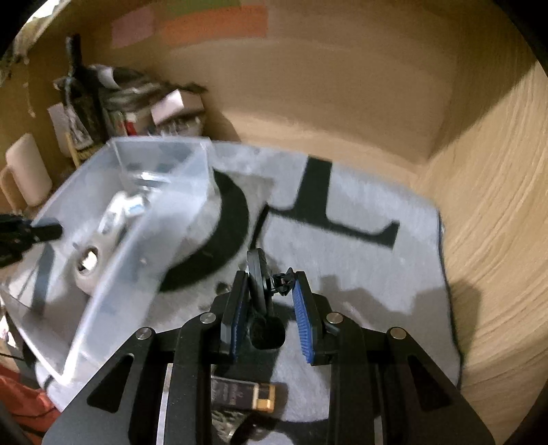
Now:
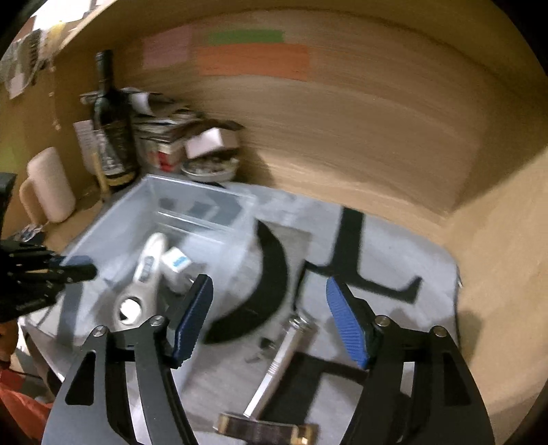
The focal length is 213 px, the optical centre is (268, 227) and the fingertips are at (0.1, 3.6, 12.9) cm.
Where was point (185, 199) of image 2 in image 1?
[147, 156]
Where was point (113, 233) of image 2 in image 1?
[80, 197]
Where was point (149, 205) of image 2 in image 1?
[114, 167]
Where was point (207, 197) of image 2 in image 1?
[166, 151]
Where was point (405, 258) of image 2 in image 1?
[379, 203]
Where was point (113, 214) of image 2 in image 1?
[79, 177]
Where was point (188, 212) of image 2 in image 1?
[150, 168]
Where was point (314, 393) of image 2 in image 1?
[280, 346]
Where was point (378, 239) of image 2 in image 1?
[349, 184]
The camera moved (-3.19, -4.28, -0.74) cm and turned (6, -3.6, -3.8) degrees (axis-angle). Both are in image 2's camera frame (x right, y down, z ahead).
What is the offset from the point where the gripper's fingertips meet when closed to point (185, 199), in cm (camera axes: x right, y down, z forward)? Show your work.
In image 1: (147, 156)
Lens distortion: too large to triangulate
Estimated depth: about 26.1 cm
Right of the camera: about -10.9 cm
Down from the camera: about -3.7 cm
Offset = (right, down, depth) - fingertips = (-10.9, -3.7, 26.1) - (0.1, 3.6, 12.9) = (-11.0, -7.3, 13.2) cm
Between the fingers? no
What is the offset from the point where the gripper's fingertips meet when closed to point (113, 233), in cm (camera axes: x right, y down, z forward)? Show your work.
In image 1: (80, 197)
Lens distortion: too large to triangulate
Estimated depth: about 21.1 cm
Right of the camera: about -19.2 cm
Down from the camera: about 0.7 cm
Offset = (right, down, depth) - fingertips = (-19.2, 0.7, 21.1) - (0.1, 3.6, 12.9) = (-19.3, -2.9, 8.2) cm
Between the fingers? no
